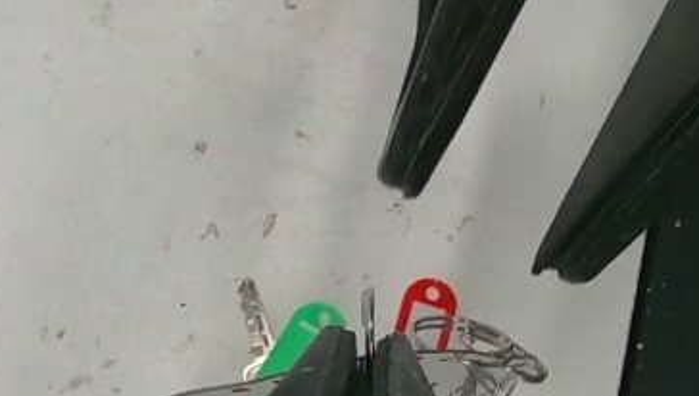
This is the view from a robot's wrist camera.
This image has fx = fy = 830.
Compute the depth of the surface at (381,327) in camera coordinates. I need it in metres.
Approx. 0.336 metres.

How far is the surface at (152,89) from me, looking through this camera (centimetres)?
Approx. 36.5 centimetres.

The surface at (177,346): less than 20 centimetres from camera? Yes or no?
No.

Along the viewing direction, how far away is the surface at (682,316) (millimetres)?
Approx. 341 millimetres.

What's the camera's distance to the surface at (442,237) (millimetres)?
Approx. 349 millimetres.

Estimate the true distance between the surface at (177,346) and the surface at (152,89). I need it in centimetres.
Approx. 11.2 centimetres.

